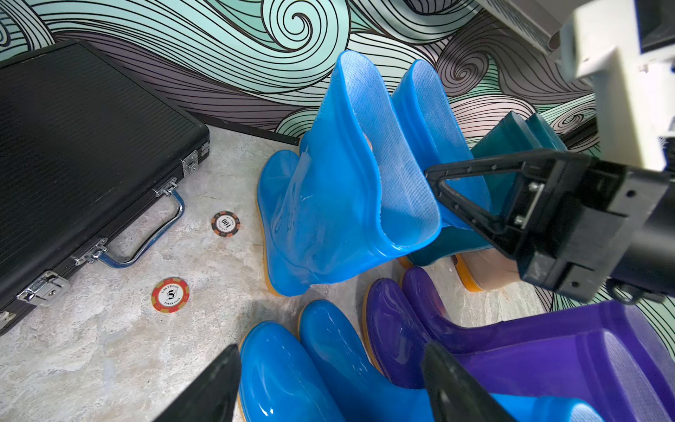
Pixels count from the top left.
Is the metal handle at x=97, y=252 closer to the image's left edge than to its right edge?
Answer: yes
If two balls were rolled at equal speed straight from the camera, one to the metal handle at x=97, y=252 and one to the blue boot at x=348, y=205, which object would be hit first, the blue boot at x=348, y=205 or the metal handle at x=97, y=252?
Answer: the blue boot
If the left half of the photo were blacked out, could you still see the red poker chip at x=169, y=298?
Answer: no
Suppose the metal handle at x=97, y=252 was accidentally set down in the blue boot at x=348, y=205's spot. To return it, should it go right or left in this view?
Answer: left
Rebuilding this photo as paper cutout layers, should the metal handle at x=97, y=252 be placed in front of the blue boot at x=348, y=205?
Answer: no
